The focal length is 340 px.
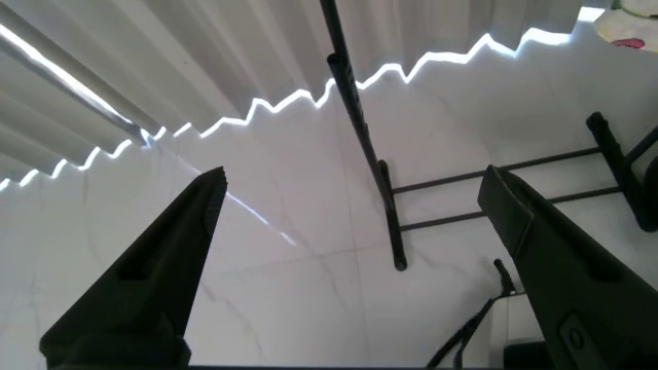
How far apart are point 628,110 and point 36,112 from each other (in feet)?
7.255

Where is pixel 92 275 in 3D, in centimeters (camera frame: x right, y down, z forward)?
(-95.7, 36.1, 135.5)

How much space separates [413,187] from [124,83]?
1.184 metres

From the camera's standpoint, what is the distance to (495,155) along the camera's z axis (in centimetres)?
114.5

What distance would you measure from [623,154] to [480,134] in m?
0.416

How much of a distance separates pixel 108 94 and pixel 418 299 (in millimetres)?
1418

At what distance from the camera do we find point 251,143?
1427mm

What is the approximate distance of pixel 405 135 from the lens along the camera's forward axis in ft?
4.144

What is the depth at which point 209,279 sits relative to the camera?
1.221 m

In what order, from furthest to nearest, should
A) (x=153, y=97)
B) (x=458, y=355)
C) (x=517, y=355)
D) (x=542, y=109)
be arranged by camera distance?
(x=153, y=97), (x=542, y=109), (x=458, y=355), (x=517, y=355)

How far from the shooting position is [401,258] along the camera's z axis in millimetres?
1068

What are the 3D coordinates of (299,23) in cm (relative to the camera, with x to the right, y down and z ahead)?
(-9.4, -58.9, 118.9)

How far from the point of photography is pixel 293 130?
1.398m

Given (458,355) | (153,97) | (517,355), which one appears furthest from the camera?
(153,97)

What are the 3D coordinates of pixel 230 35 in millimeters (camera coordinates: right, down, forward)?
(-347, -555, 1209)

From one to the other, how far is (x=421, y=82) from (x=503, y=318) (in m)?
0.919

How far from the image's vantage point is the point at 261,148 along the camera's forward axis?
1402mm

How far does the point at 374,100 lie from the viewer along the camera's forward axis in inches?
53.37

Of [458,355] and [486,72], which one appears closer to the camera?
[458,355]

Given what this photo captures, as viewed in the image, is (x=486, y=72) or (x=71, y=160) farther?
(x=71, y=160)

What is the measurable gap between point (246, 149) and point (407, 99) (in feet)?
2.281

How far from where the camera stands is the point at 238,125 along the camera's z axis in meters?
1.482

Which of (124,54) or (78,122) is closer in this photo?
(124,54)
